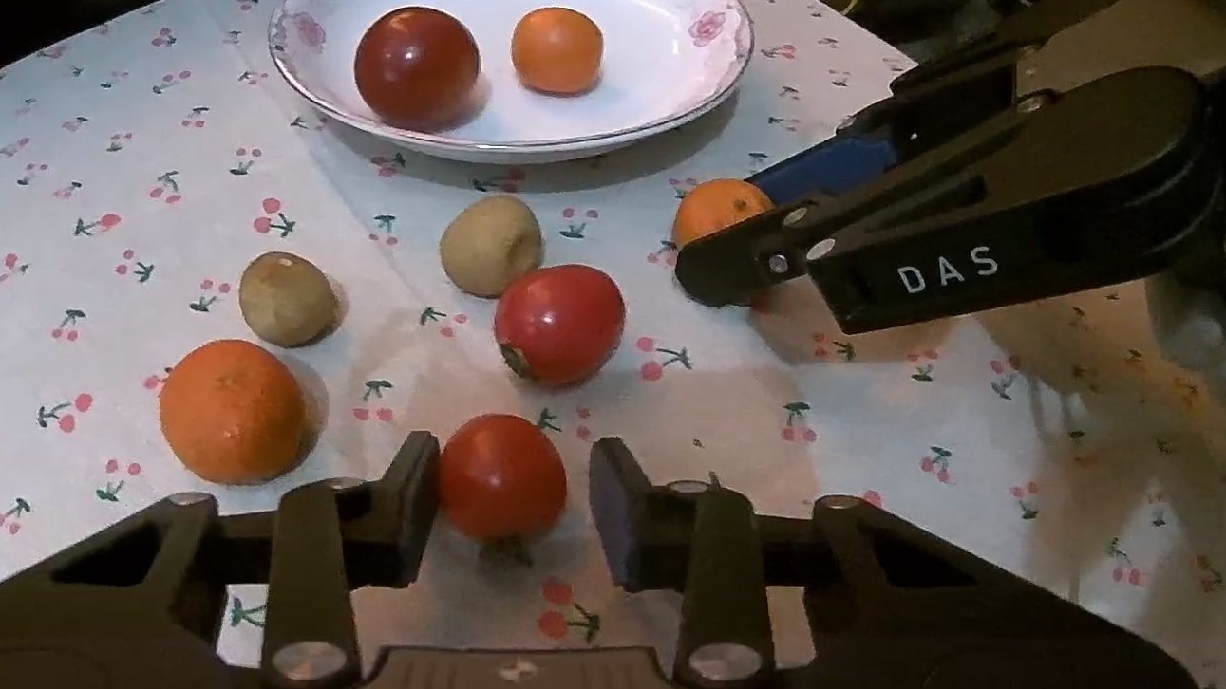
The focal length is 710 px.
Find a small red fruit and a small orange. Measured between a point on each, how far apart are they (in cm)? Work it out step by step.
Small red fruit: pixel (501, 477), depth ≈ 13.6 cm
Small orange: pixel (556, 50), depth ≈ 24.2 cm
Offset in the image plane ≈ 12.3 cm
Depth offset = 24.2 − 13.6 = 10.6 cm
Straight-line distance = √(offset in the image plane² + depth offset²) = √(12.3² + 10.6²) = 16.2 cm
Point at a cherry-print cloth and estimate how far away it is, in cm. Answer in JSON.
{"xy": [34, 217], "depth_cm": 21.9}
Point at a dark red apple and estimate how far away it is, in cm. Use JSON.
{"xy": [417, 65], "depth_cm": 21.8}
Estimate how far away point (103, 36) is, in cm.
29.9
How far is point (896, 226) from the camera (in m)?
0.12
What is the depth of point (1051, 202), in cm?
8.7
